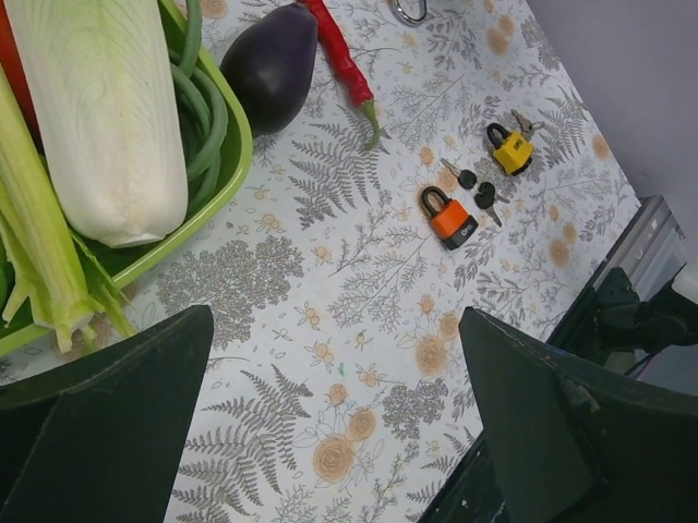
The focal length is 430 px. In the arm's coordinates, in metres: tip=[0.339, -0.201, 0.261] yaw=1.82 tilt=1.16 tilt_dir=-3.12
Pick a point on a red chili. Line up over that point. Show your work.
Red chili: pixel (344, 65)
Spot straight below the gripper: (207, 342)
Error right in the image ≈ 0.110 m
Error up in the image ≈ 0.287 m
Image right, in the arm's axes = (cos(yaw), sin(yaw)) = (cos(1.82), sin(1.82)) = (-0.247, 0.969)
Image up, in the arm's axes = (-sin(yaw), cos(yaw)) = (-0.969, -0.247)
Move = error right × image right + error up × image up = 0.110 × (-0.247, 0.969) + 0.287 × (-0.969, -0.247) = (-0.305, 0.036) m
New position = tip + move = (0.339, -0.201) + (-0.305, 0.036) = (0.034, -0.165) m
Distance to move = √((-0.305)² + 0.036²) = 0.307 m
Lined up already (within 0.02 m)? 0.307 ≥ 0.02, so no
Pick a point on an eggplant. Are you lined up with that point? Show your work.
Eggplant: pixel (271, 65)
Spot straight below the gripper: (207, 342)
Error right in the image ≈ 0.018 m
Error up in the image ≈ 0.218 m
Image right, in the arm's axes = (cos(yaw), sin(yaw)) = (cos(1.82), sin(1.82)) = (-0.247, 0.969)
Image up, in the arm's axes = (-sin(yaw), cos(yaw)) = (-0.969, -0.247)
Move = error right × image right + error up × image up = 0.018 × (-0.247, 0.969) + 0.218 × (-0.969, -0.247) = (-0.216, -0.036) m
New position = tip + move = (0.339, -0.201) + (-0.216, -0.036) = (0.123, -0.237) m
Distance to move = √((-0.216)² + (-0.036)²) = 0.219 m
Lined up (within 0.02 m)? 0.219 ≥ 0.02, so no
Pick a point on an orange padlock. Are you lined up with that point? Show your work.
Orange padlock: pixel (448, 217)
Spot straight below the gripper: (207, 342)
Error right in the image ≈ 0.243 m
Error up in the image ≈ 0.143 m
Image right, in the arm's axes = (cos(yaw), sin(yaw)) = (cos(1.82), sin(1.82)) = (-0.247, 0.969)
Image up, in the arm's axes = (-sin(yaw), cos(yaw)) = (-0.969, -0.247)
Move = error right × image right + error up × image up = 0.243 × (-0.247, 0.969) + 0.143 × (-0.969, -0.247) = (-0.199, 0.200) m
New position = tip + move = (0.339, -0.201) + (-0.199, 0.200) = (0.140, -0.001) m
Distance to move = √((-0.199)² + 0.200²) = 0.282 m
Lined up (within 0.02 m)? 0.282 ≥ 0.02, so no
